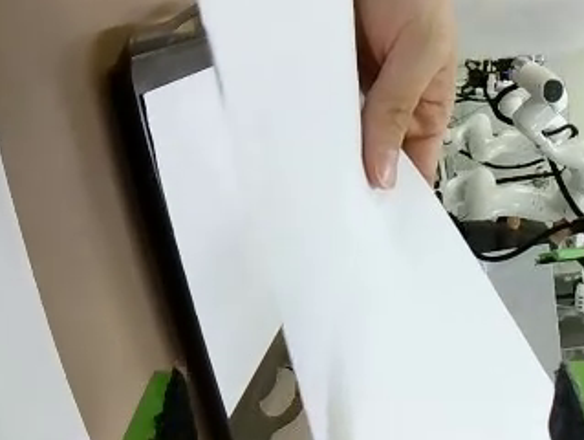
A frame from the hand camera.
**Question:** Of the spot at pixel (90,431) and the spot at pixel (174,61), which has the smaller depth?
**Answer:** The spot at pixel (90,431).

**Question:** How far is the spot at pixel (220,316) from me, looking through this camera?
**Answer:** 60 centimetres.

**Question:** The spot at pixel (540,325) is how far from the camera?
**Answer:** 233 centimetres.

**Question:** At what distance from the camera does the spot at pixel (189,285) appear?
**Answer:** 55 centimetres.

